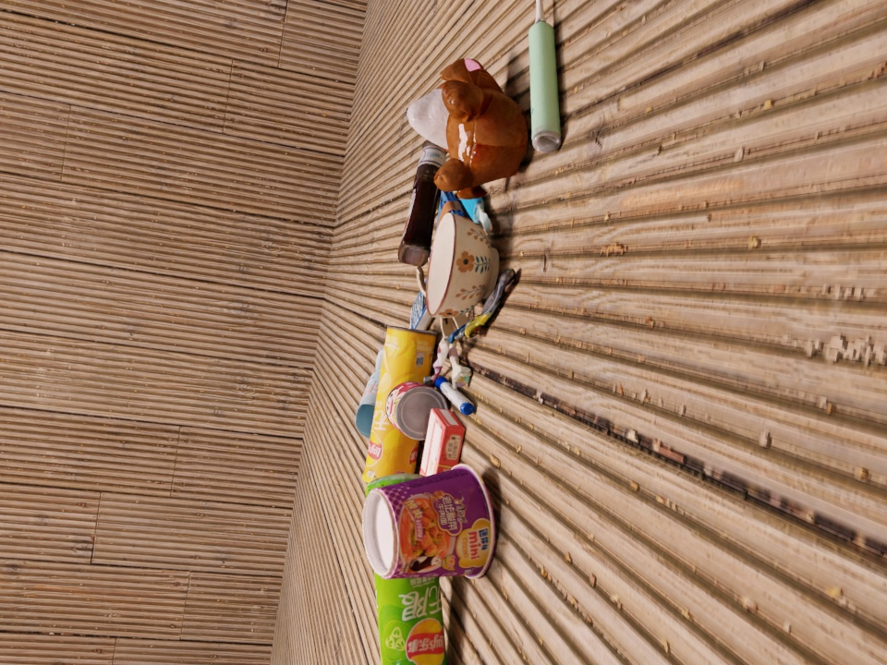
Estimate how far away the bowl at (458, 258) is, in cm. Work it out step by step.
Opposite edges: (454, 211), (442, 316)
Physical size across the view ~ 11.5 cm
Size in the image = sqrt((454 - 442)**2 + (316 - 211)**2) = 106 px
Focal length ~ 850 px
Distance from the camera = focal length * physical size / size in the image = 850 * 11.5 / 106 = 92.2 cm
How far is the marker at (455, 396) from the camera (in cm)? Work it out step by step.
Opposite edges: (436, 377), (472, 413)
Physical size across the view ~ 5.9 cm
Size in the image = sqrt((472 - 436)**2 + (413 - 377)**2) = 51 px
Distance from the camera = focal length * physical size / size in the image = 850 * 5.9 / 51 = 98.3 cm
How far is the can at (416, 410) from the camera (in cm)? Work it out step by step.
Opposite edges: (433, 386), (401, 432)
Physical size across the view ~ 7.0 cm
Size in the image = sqrt((433 - 401)**2 + (432 - 386)**2) = 56 px
Distance from the camera = focal length * physical size / size in the image = 850 * 7.0 / 56 = 106.2 cm
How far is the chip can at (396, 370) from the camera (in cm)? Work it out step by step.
Opposite edges: (412, 329), (388, 475)
Physical size across the view ~ 19.9 cm
Size in the image = sqrt((412 - 388)**2 + (475 - 329)**2) = 148 px
Distance from the camera = focal length * physical size / size in the image = 850 * 19.9 / 148 = 114.3 cm
